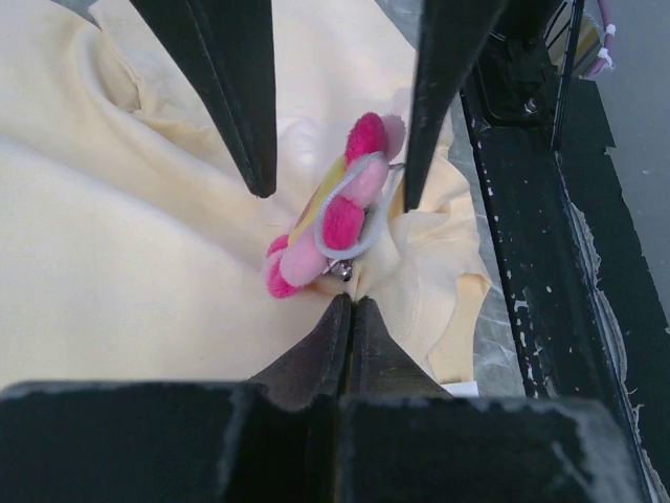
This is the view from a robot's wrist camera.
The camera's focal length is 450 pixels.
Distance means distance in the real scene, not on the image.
Next, the distance between point (514, 40) and point (585, 194). A rough figure will do. Tell me briefly. roughly 14 cm
What's the z-distance of point (585, 89) from the camera? A rough figure will do. Tell me briefly. 36 cm, roughly.
Distance of point (630, 77) from the lens? A rough figure will do. Tell me briefly. Roughly 38 cm from the viewpoint.
Which is nearest the camera out of point (465, 472) and point (205, 23)? Tell me briefly. Point (465, 472) is nearer the lens.
